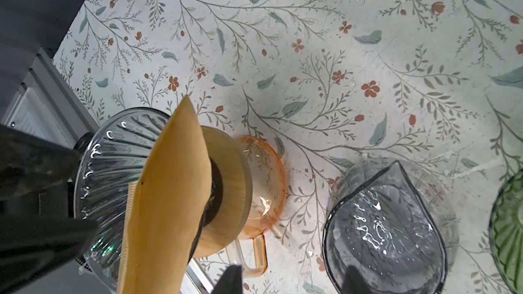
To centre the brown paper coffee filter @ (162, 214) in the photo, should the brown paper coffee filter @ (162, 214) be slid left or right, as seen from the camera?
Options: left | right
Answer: right
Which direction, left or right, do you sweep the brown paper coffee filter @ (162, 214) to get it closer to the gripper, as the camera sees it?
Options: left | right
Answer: right
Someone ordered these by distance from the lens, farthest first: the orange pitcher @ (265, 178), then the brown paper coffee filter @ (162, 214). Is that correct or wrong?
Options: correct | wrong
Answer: correct
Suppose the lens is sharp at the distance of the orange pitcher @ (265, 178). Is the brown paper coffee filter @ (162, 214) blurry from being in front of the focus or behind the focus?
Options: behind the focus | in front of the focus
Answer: in front of the focus
